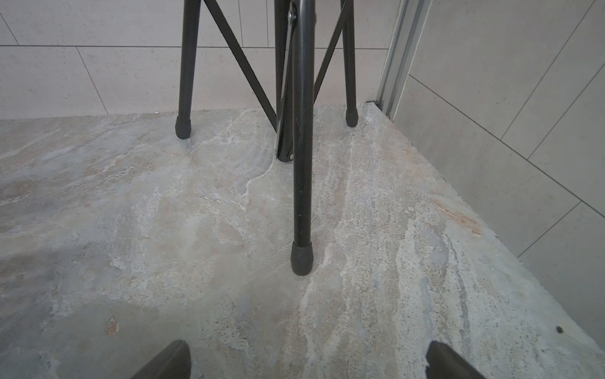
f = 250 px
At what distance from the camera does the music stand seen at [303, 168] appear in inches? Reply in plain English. The distance from the camera to the music stand seen at [303, 168] is 6.7 inches.
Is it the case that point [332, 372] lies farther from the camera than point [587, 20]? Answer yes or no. no
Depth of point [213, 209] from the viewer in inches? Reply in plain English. The distance between the lens and point [213, 209] is 9.8 inches.
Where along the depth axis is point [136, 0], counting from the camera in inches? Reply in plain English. The photo places point [136, 0] at a depth of 13.0 inches.
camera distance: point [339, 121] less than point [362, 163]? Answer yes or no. no
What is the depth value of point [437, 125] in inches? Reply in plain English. Looking through the camera, point [437, 125] is about 14.6 inches away.
